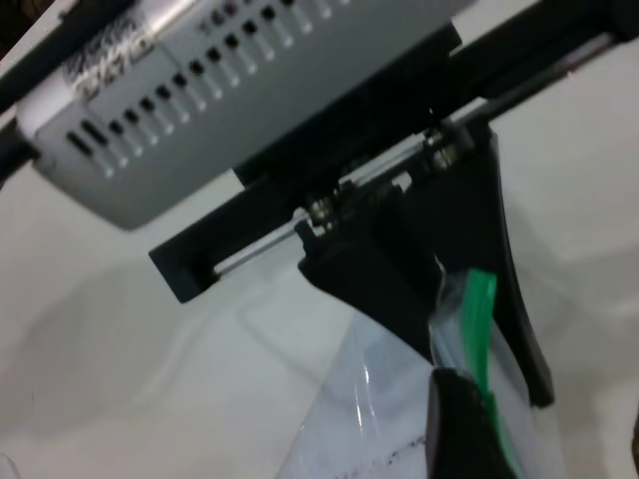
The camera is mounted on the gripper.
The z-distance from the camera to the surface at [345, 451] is 0.327 m.
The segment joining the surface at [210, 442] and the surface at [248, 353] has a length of 0.057 m.
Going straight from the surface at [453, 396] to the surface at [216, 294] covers 0.322 m.
